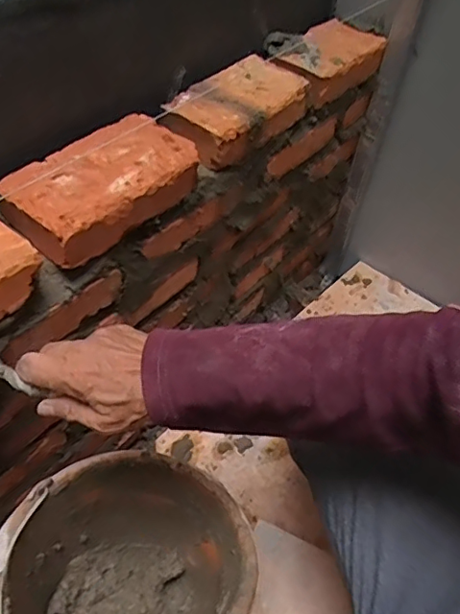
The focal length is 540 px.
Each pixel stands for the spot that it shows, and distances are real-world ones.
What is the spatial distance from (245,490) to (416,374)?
1.559 ft

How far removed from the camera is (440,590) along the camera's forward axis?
0.436m

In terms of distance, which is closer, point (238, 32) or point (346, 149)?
point (238, 32)

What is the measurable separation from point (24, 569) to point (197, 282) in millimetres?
389

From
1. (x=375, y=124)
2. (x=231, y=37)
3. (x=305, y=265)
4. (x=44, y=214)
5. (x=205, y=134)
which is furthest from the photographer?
(x=305, y=265)

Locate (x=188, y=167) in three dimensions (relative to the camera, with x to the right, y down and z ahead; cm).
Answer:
(-4.2, -14.3, 55.9)

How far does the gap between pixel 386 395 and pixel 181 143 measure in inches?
14.02

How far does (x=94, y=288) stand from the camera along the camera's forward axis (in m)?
0.541

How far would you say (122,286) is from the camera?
0.578 metres

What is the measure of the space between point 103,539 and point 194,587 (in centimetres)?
12.5

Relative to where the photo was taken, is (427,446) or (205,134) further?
(205,134)

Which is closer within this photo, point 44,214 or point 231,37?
point 44,214

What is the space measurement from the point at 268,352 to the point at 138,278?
24.8 cm

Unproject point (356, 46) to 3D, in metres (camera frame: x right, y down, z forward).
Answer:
(0.180, -0.369, 0.773)

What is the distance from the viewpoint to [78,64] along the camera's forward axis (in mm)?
532

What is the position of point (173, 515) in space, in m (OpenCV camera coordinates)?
(-0.068, 0.250, 0.641)

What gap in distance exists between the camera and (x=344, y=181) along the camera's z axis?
963 mm

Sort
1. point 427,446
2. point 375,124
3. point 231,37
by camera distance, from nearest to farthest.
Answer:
point 427,446 < point 231,37 < point 375,124

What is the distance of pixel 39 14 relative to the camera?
0.479 m

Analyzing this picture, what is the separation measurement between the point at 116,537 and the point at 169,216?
397 millimetres

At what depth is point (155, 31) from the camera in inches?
23.06

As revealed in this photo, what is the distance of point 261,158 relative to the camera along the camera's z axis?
2.242ft

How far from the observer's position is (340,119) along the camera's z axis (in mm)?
800
